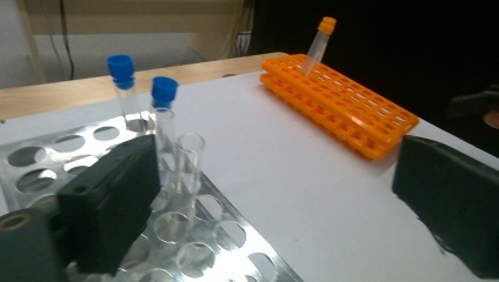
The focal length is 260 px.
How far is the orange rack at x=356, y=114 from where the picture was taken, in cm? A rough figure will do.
36 centimetres
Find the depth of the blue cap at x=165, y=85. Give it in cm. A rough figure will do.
16 centimetres
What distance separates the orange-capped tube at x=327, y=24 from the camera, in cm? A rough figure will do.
39 centimetres
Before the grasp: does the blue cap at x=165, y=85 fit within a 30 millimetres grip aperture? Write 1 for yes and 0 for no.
1
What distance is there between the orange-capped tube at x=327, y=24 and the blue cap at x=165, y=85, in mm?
322 millimetres
